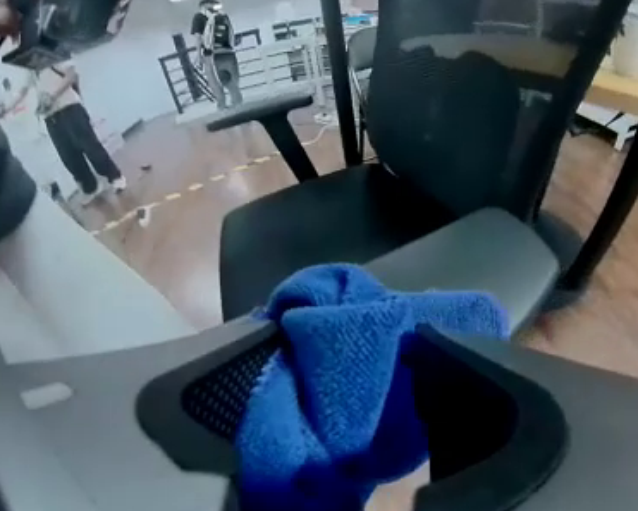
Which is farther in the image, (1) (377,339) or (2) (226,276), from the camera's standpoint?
(2) (226,276)

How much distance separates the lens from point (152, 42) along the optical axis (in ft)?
10.443

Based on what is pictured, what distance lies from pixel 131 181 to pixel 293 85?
250.5 centimetres

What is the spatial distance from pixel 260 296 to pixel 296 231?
0.533 ft

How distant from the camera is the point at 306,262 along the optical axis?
0.500m

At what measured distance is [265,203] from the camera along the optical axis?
640 millimetres

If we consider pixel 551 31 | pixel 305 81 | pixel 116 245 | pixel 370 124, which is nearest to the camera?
pixel 551 31

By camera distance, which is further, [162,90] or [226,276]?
[162,90]

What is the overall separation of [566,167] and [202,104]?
4454 millimetres

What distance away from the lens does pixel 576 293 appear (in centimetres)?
69.7

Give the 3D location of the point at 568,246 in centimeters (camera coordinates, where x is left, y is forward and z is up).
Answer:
(-101.8, 79.1, -1.9)

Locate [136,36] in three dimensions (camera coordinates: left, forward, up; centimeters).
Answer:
(338.0, 304.8, 354.4)

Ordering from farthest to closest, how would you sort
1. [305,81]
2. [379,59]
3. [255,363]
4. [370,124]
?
[305,81] → [370,124] → [379,59] → [255,363]

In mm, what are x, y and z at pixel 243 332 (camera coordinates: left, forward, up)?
(28, 98, -29)

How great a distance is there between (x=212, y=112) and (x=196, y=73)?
79.8 centimetres

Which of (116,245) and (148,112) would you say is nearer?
(116,245)

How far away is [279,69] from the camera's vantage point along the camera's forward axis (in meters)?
3.138

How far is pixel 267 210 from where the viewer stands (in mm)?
624

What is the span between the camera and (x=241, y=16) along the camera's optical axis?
332.5 centimetres

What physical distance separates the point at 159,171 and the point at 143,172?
24.1cm

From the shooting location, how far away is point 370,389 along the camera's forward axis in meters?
0.102

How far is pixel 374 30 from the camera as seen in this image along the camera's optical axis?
0.814 meters

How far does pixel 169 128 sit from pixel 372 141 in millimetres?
3832
